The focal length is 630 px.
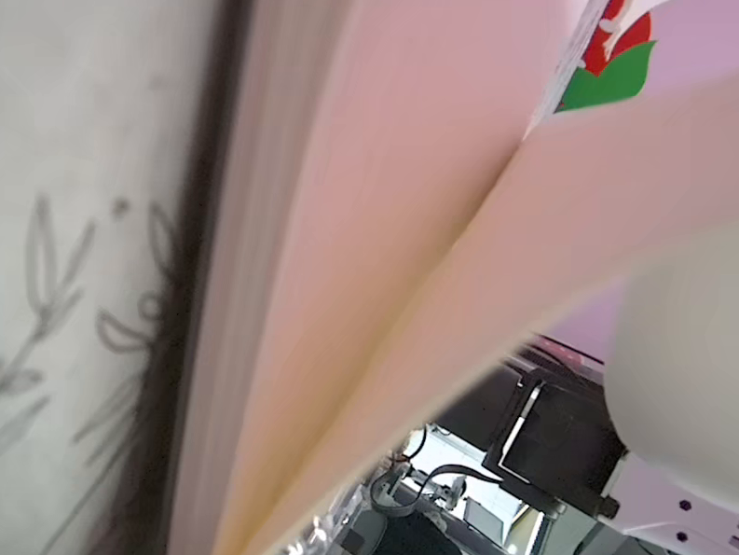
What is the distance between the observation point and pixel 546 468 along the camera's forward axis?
0.484m

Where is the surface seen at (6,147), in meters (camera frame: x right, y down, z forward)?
(-0.022, -0.007, 0.033)

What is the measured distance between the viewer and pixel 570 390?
493 mm

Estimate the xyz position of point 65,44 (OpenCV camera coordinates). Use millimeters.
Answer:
(-18, -13, 35)

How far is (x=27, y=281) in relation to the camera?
0.038 meters

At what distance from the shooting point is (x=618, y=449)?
475mm

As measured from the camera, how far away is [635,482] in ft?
1.536

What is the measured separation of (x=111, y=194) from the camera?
0.042m

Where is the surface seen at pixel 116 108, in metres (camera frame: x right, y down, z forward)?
(-0.017, -0.011, 0.040)

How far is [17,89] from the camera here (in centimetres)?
3.3

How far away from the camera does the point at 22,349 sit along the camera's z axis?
0.040 m

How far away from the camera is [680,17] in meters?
0.605
